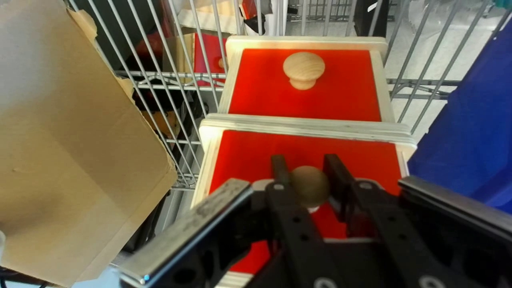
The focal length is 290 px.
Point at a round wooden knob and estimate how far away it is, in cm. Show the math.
Pixel: (303, 65)
Endpoints: (289, 77), (322, 59)
Apparent size = √((322 - 289)² + (77 - 59)²) = 38 px
Actual size ≈ 3.1 cm
Depth = focal length × actual size / apparent size = 290 × 3.1 / 38 = 23.7 cm
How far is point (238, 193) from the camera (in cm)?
12.6
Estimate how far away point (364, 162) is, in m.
0.194
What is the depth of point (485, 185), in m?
0.214
